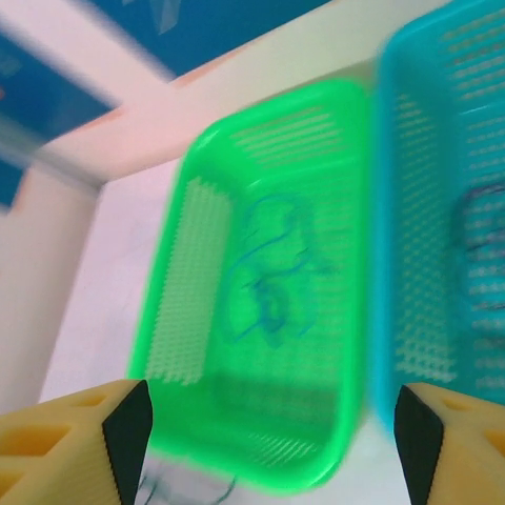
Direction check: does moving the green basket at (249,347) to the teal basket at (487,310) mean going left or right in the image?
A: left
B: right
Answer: B: right
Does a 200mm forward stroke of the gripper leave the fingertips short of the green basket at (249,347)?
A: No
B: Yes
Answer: B: Yes
